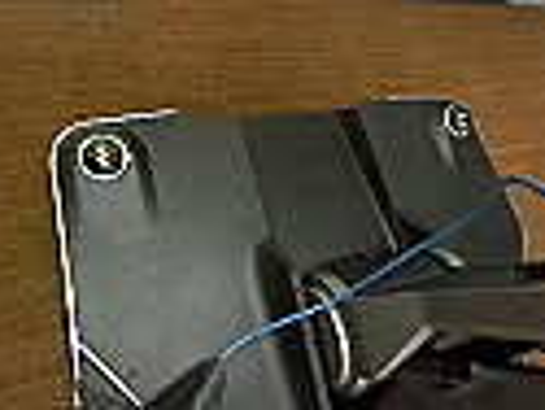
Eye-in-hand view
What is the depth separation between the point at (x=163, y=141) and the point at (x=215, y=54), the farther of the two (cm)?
around 29.9cm

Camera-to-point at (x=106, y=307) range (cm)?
around 40.6cm

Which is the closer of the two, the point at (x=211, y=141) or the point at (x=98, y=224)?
the point at (x=98, y=224)

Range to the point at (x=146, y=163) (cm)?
around 46.3cm

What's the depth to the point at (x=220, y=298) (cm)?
around 43.5cm

